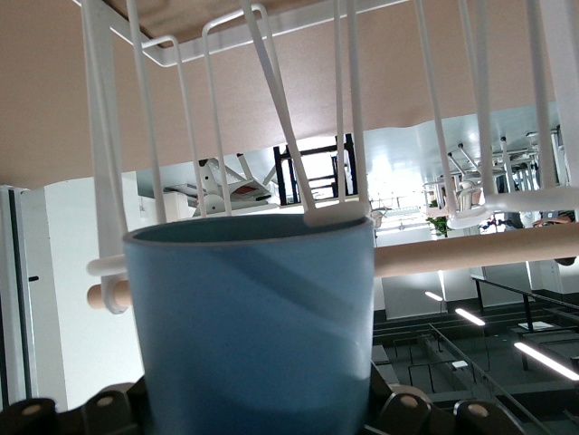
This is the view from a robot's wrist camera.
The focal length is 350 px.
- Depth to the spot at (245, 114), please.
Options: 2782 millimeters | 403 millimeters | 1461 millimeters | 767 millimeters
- 403 millimeters
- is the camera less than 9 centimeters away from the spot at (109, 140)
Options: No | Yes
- No
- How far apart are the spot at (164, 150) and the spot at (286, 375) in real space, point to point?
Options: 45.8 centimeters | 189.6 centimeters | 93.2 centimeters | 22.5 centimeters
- 45.8 centimeters
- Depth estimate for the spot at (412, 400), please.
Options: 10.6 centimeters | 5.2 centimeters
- 10.6 centimeters
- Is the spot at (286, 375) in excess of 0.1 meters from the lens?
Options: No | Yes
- No
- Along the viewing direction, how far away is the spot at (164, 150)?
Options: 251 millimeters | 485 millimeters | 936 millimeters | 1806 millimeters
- 485 millimeters
